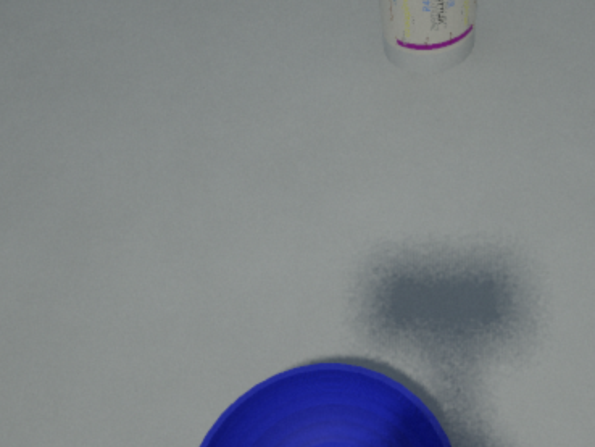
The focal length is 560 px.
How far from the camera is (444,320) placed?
27.9cm

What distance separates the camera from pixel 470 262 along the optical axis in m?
0.297

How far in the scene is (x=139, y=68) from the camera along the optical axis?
0.460 m

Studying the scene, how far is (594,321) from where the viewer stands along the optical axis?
26.0 centimetres

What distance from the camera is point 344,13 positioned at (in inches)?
17.79
